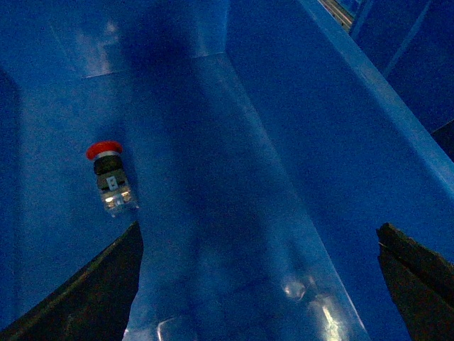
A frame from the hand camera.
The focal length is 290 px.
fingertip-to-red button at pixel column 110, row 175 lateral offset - Left by 13.8 centimeters.
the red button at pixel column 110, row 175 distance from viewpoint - 30.1 centimeters.
